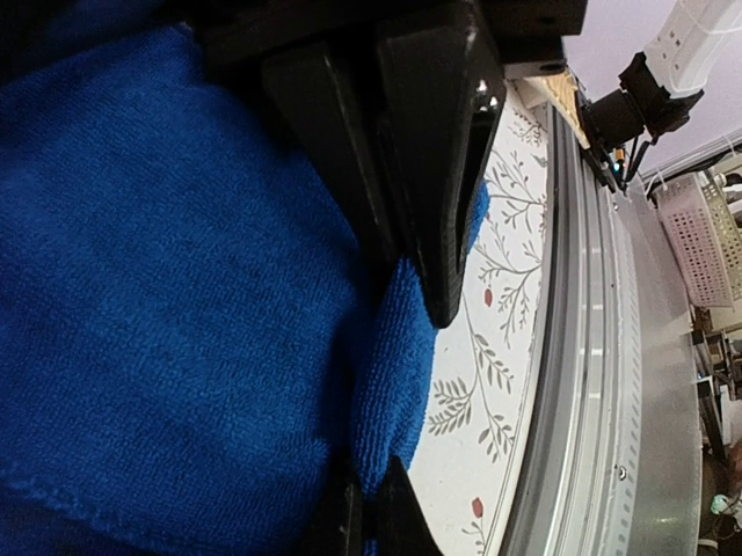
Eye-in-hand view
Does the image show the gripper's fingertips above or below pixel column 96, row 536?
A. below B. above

B

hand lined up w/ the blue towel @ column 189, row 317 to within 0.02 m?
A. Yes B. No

B

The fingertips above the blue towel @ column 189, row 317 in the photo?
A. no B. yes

A

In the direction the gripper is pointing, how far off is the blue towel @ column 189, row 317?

0.005 m

